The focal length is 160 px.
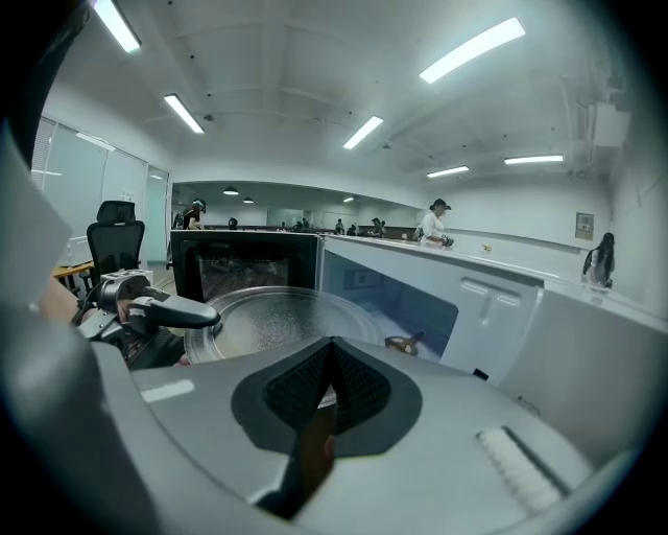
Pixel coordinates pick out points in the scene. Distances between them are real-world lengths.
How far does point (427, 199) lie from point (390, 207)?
57.39 inches

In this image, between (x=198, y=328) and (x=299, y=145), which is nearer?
(x=198, y=328)

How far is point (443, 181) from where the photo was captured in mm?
4481

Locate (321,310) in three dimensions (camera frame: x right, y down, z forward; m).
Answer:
(-0.017, 0.060, 0.194)

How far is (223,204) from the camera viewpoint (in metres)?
4.07

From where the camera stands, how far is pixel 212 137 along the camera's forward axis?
110.08 inches

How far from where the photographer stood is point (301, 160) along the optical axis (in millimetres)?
3708

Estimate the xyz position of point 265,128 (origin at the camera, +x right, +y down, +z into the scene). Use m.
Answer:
(-1.785, -3.463, 3.119)

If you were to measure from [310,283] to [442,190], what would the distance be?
20.393ft

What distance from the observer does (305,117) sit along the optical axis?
9.338ft

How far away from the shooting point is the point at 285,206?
14.995ft

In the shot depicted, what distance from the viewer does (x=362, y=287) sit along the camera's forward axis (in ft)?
1.44

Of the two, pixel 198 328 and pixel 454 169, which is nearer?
pixel 198 328

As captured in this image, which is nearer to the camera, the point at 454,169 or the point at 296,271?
the point at 296,271

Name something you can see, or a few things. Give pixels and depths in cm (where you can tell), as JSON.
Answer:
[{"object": "plate", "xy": [277, 317], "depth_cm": 17.8}, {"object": "roller ring", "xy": [403, 343]}]

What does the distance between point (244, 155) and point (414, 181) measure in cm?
530.0

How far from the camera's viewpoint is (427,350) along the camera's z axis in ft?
0.92

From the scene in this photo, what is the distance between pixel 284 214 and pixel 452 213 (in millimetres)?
5476
